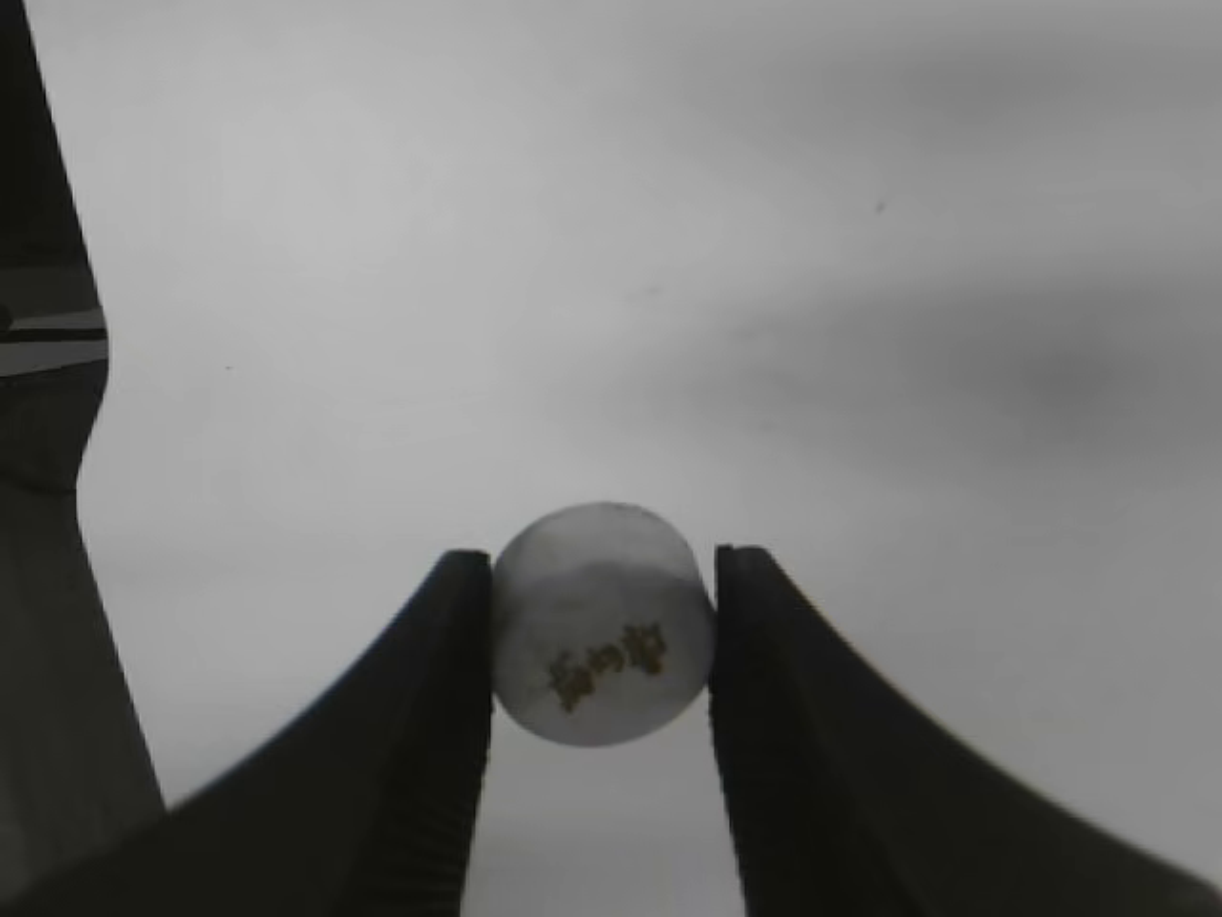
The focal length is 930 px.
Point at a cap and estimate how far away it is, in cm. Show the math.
Pixel: (602, 623)
Endpoints: (604, 503), (604, 746)
Size in pixels = 746 − 503 = 243 px
Real size ≈ 3.0 cm
Distance = focal length × real size / size in pixels = 930 × 3.0 / 243 = 11.5 cm
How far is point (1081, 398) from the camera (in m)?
0.245
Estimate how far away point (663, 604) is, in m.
0.111
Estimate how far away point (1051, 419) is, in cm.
24.7
